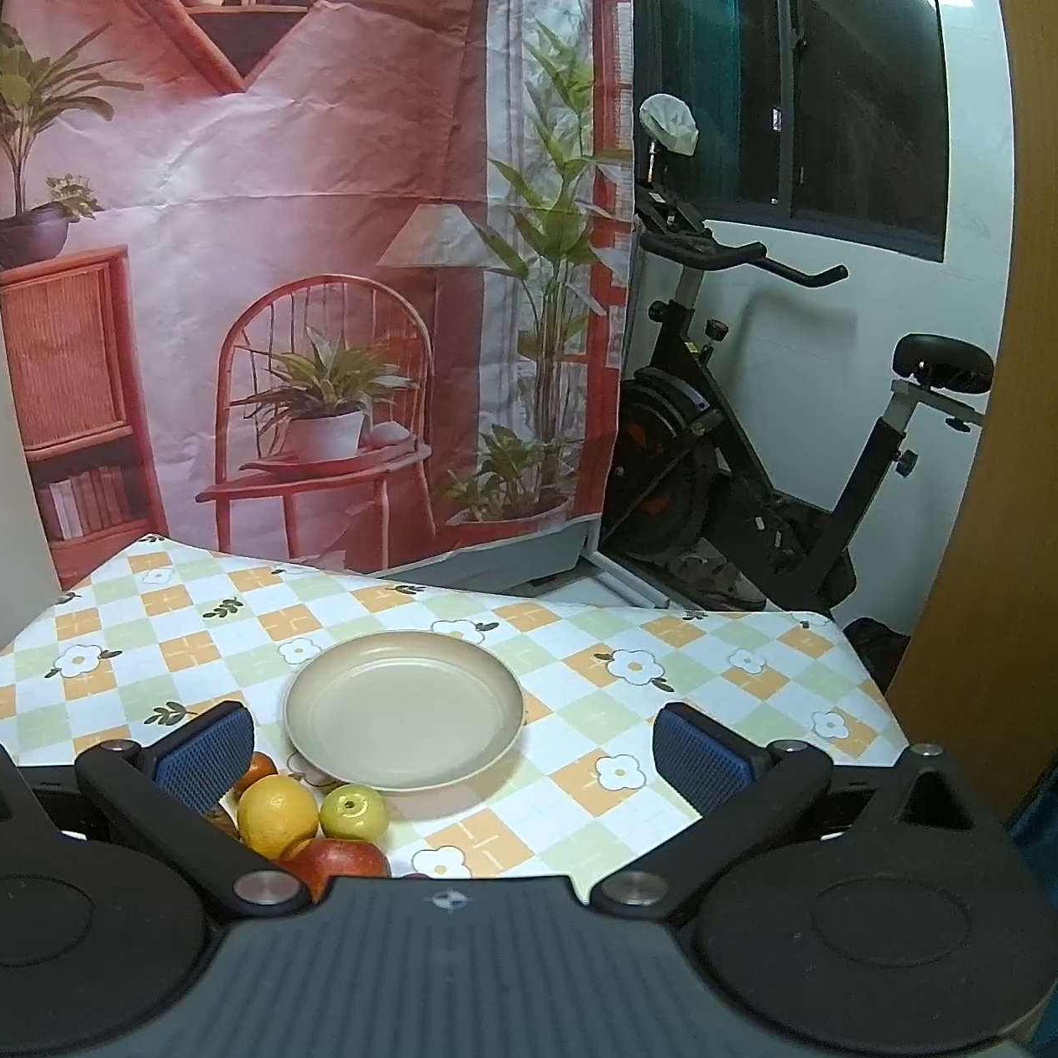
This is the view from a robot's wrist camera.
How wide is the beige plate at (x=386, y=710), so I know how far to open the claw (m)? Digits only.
0.197

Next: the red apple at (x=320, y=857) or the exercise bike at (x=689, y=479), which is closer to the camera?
red apple

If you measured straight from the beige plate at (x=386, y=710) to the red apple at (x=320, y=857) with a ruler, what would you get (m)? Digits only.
0.201

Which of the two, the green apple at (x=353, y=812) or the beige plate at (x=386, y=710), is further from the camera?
beige plate

